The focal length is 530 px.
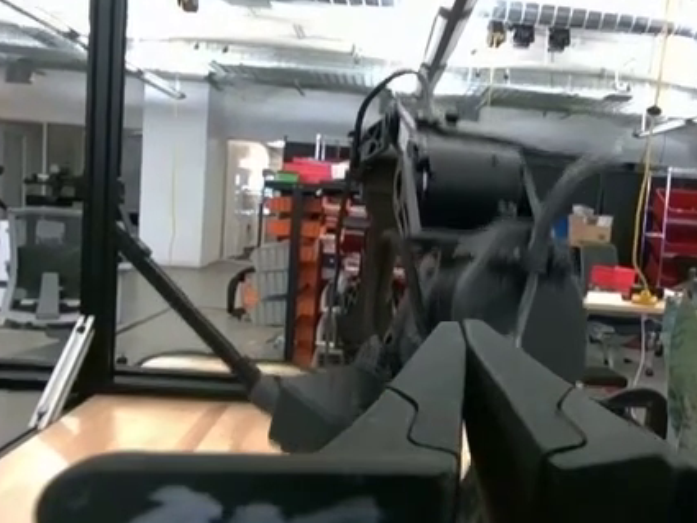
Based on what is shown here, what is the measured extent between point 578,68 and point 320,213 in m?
2.967

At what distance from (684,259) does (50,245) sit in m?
3.887

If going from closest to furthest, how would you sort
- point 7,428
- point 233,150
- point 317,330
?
point 7,428 < point 317,330 < point 233,150

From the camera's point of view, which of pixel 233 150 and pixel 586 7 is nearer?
pixel 586 7

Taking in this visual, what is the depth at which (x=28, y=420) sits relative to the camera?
660 mm

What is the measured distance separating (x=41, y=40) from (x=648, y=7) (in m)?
4.727

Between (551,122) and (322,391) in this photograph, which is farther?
(551,122)

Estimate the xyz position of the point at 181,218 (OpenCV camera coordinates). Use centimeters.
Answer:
(-149.2, -38.8, 496.4)

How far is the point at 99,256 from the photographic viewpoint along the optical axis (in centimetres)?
73.2

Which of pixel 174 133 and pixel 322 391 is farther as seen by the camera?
pixel 174 133

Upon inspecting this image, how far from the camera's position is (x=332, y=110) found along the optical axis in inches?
189.56

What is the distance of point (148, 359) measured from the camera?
842 millimetres

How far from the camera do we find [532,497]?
0.061 metres

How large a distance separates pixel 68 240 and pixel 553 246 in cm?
339.5

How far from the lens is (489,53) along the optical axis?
13.601ft

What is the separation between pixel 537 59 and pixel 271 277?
2.910 m

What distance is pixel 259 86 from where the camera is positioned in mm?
4870

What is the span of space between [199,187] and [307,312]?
9.177 feet

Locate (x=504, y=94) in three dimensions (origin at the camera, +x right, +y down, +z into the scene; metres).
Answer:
(1.346, -1.443, 4.405)

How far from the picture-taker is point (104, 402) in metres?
0.715

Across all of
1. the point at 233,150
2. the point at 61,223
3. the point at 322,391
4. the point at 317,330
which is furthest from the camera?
the point at 233,150

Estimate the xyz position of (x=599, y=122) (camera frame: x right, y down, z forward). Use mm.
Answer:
(2181, -1213, 4348)

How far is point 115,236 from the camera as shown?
73.2cm
